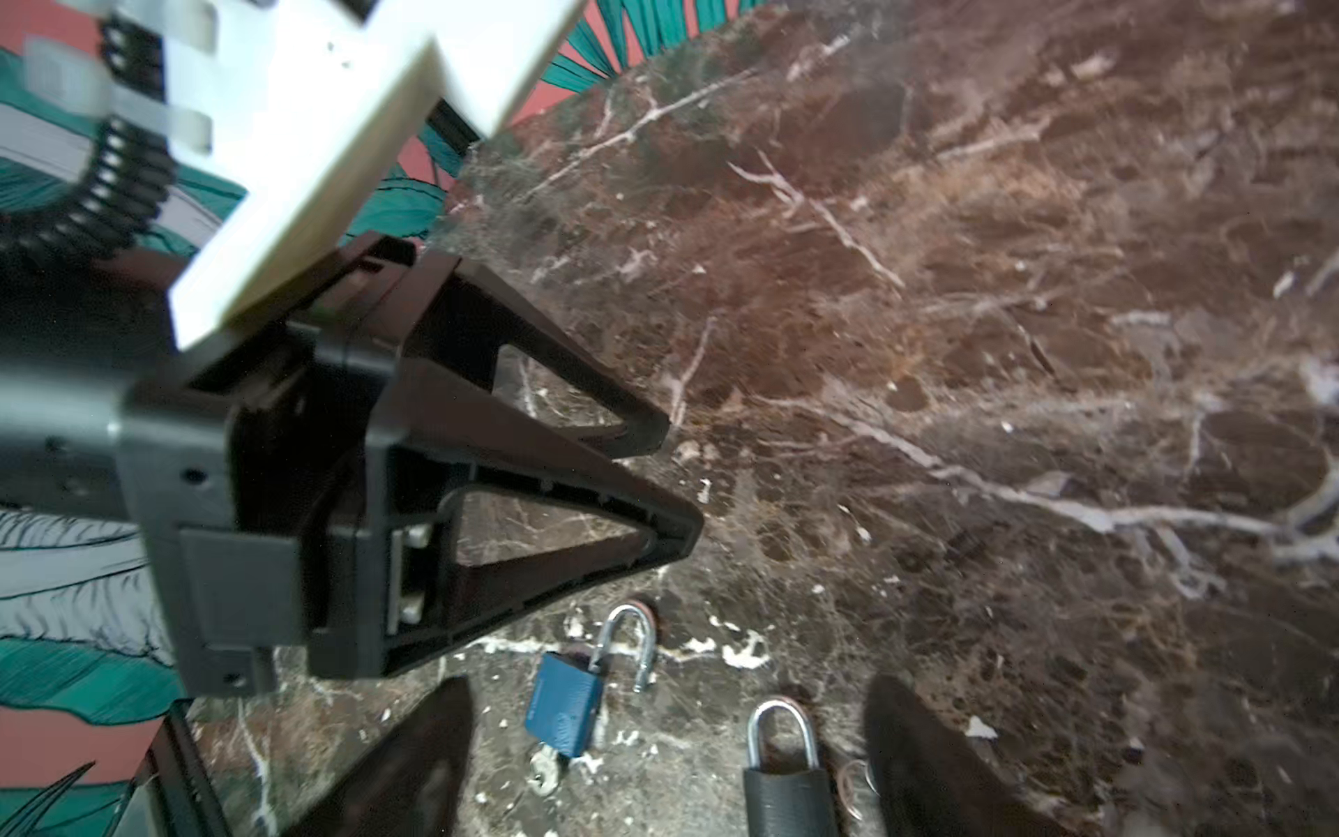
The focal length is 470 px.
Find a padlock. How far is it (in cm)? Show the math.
Position in the image: (788, 800)
Opposite edges: (744, 772), (820, 765)
Span in pixels = sqrt((820 - 744)^2 + (772 - 765)^2) = 76 px
True span: about 2.8 cm
Distance = focal length * true span / span in pixels = 470 * 2.8 / 76 = 17.3 cm
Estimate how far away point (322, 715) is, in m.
0.349
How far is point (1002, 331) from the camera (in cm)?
19.8
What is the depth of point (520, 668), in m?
0.267
